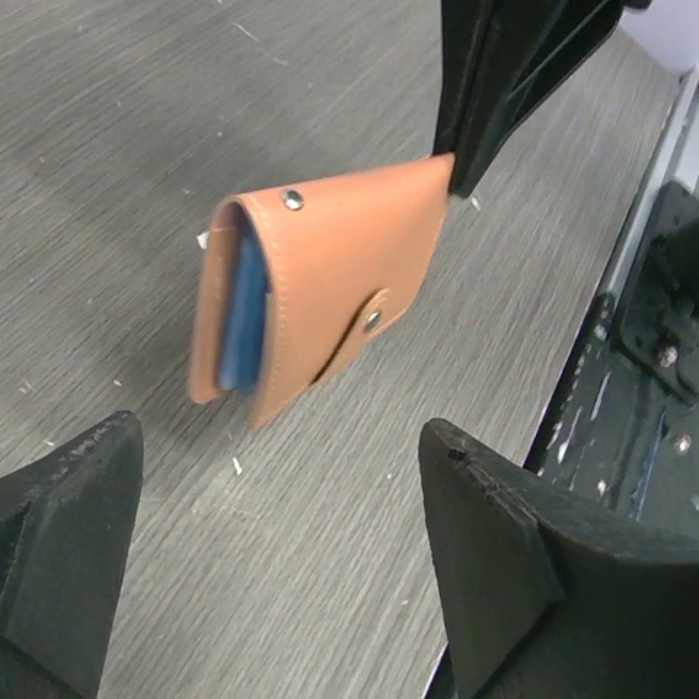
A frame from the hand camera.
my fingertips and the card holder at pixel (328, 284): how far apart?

5.3cm

